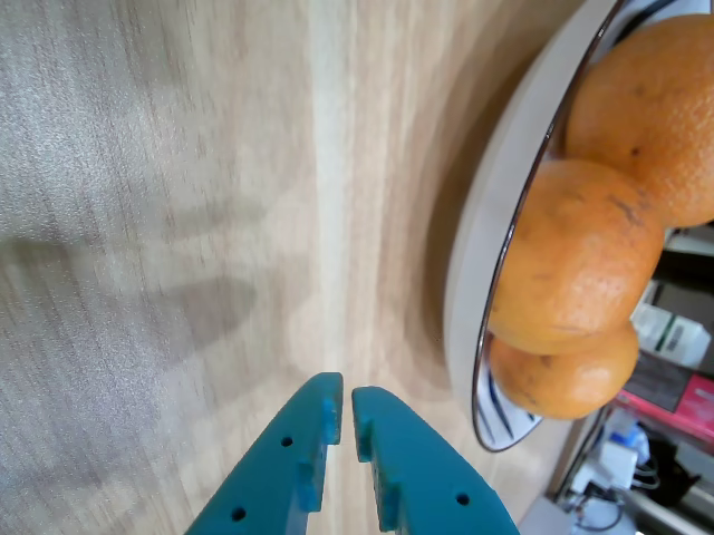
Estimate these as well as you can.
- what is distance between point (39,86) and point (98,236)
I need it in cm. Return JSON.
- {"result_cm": 3.2}
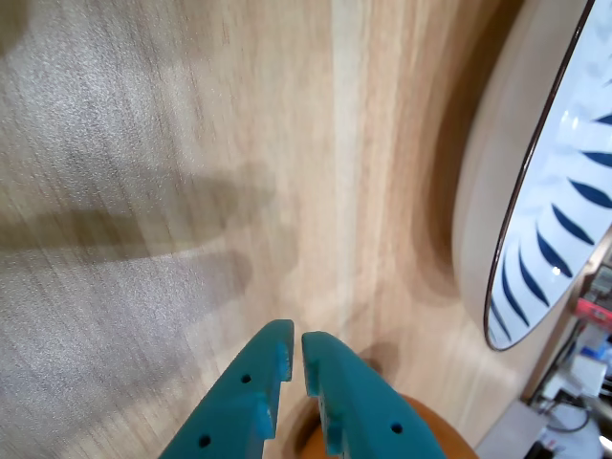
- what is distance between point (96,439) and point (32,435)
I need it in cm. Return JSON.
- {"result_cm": 2.3}
